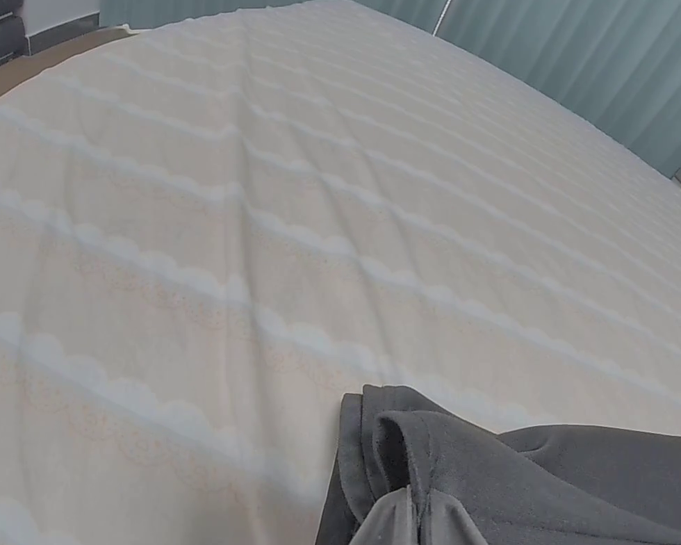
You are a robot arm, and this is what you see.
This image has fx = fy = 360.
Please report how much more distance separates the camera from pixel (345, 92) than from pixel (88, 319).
Roughly 11.2 inches.
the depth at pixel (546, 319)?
I'd estimate 10.6 inches.
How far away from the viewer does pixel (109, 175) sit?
That's 10.1 inches.
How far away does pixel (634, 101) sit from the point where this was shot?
Around 44.6 inches.
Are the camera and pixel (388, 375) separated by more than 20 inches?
no
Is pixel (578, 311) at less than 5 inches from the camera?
no
